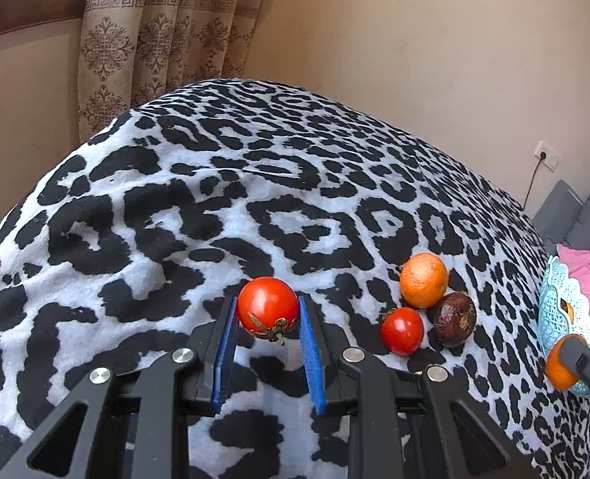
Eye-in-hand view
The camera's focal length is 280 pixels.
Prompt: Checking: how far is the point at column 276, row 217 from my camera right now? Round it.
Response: 8 inches

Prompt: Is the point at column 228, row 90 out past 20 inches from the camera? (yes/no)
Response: no

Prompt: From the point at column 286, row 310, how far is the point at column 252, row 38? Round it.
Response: 51 inches

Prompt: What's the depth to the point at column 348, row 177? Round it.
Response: 11 inches

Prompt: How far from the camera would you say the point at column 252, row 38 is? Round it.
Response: 40 inches

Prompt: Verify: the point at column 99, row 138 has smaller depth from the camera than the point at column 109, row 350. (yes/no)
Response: no

